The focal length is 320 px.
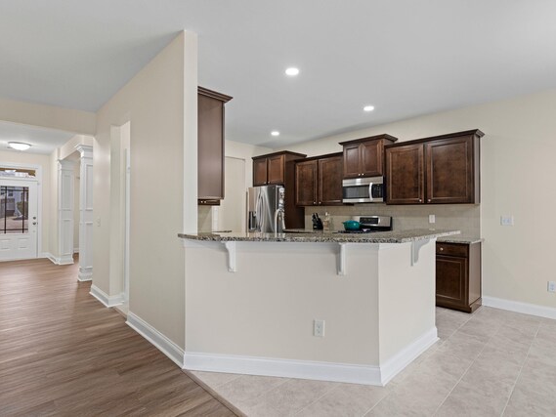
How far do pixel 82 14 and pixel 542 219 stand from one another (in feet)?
16.4

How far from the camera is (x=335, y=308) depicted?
2.28 meters

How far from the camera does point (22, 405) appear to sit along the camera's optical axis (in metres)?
2.02

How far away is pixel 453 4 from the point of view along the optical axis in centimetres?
220

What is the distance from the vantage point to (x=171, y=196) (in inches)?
106

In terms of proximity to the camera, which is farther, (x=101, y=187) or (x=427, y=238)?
(x=101, y=187)

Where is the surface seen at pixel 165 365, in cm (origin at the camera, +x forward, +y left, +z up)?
(253, 89, -125)

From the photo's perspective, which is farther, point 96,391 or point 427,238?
point 427,238

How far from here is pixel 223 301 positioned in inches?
97.3

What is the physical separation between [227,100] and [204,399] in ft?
8.58

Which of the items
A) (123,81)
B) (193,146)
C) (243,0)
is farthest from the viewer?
(123,81)

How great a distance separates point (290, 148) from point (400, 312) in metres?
4.83

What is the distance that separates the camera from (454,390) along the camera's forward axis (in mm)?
2164

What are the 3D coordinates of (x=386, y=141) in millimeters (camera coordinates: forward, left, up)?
(4815, -1651, 1025)

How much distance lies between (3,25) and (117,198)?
2097 millimetres

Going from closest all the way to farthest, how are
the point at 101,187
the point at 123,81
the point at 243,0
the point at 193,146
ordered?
the point at 243,0, the point at 193,146, the point at 123,81, the point at 101,187

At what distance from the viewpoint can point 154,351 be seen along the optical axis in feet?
9.19

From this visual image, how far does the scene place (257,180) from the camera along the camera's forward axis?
652 centimetres

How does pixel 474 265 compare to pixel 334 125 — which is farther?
pixel 334 125

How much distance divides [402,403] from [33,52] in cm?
409

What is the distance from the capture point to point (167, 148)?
9.09ft

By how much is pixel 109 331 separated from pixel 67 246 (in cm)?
522

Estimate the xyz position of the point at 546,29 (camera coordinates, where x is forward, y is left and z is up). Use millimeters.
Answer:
(2495, -2127, 1414)
